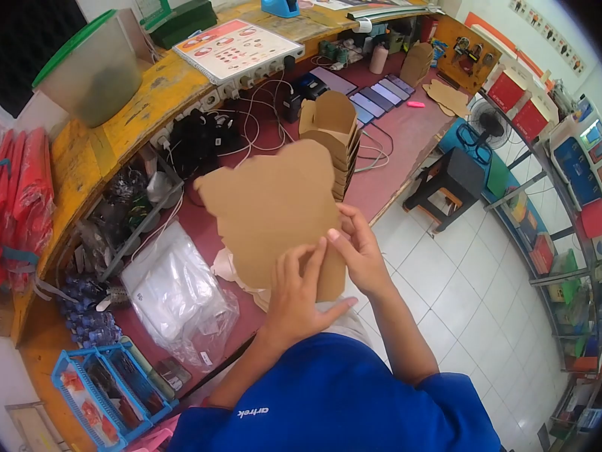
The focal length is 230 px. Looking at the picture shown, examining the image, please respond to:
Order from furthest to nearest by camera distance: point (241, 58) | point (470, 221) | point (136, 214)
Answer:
point (470, 221)
point (136, 214)
point (241, 58)

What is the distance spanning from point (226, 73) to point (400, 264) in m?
1.449

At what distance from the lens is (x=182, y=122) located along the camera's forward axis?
733 millimetres

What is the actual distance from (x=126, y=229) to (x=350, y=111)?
0.798 m

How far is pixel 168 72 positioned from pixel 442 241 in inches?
70.05

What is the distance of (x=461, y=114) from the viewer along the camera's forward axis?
0.905m

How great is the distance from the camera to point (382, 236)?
5.071 feet

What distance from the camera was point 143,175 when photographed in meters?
0.687

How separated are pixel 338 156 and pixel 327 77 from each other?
2.285 ft

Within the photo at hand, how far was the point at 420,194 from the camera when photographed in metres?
1.442

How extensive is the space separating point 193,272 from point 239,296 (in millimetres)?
159

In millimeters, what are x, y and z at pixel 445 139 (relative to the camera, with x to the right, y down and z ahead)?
(1228, -741, 1583)

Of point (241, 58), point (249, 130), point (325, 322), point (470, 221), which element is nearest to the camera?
point (325, 322)

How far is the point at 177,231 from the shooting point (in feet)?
2.265

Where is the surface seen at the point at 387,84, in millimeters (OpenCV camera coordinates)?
(429, -703, 929)

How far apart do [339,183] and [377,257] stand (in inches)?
11.00

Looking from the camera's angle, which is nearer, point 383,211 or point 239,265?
point 239,265

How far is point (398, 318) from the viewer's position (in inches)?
12.11

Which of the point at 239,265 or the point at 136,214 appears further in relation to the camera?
the point at 136,214

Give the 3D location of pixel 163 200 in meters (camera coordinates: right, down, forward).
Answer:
(-0.457, -0.090, 0.674)

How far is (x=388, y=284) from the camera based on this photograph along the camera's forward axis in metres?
0.311

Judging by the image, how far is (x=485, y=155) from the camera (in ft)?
4.998

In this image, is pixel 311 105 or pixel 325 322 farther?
pixel 311 105
